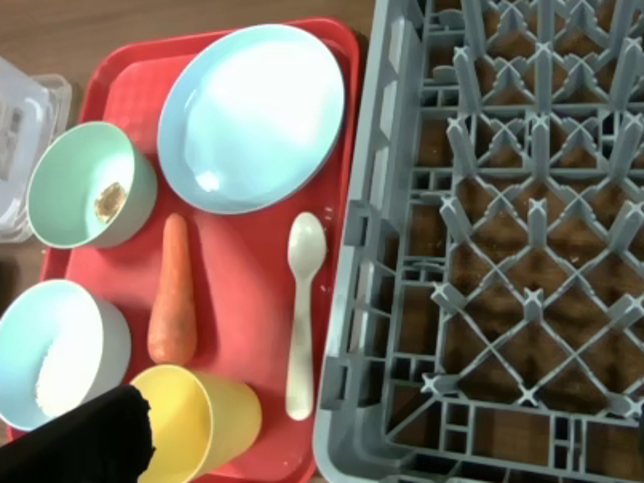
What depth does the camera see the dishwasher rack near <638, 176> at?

About 33.6 centimetres.

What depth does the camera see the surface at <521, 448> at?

About 32.9 centimetres.

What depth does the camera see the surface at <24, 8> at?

About 67.6 centimetres.

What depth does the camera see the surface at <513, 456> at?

About 32.9 centimetres.

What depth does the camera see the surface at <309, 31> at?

About 48.4 centimetres.

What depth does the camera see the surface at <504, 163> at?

About 37.7 centimetres.

